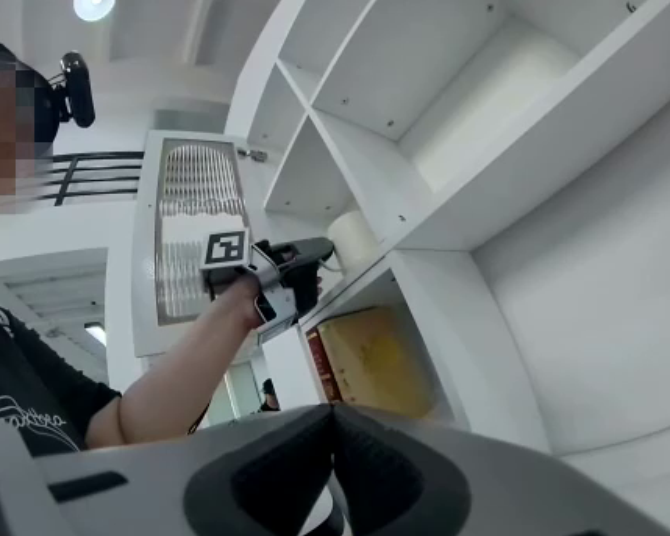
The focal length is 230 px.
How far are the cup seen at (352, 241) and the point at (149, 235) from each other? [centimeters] 40.1 centimeters
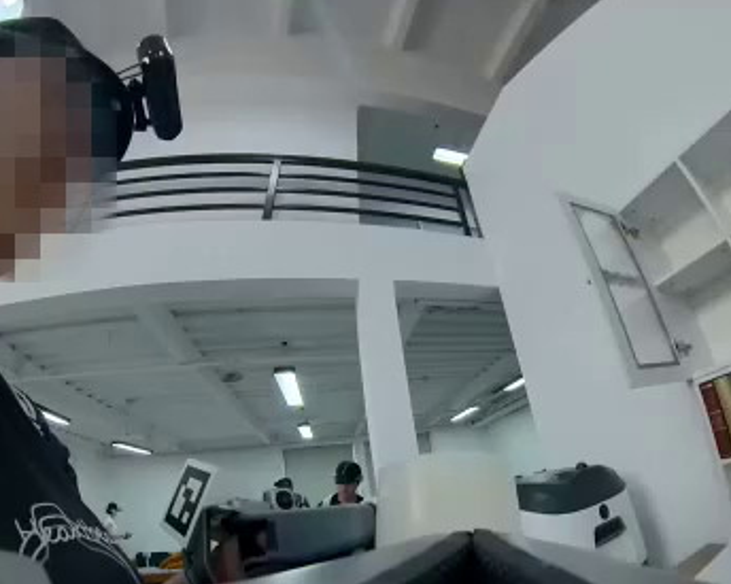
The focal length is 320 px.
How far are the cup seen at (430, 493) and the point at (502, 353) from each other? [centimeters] 384.6 centimeters
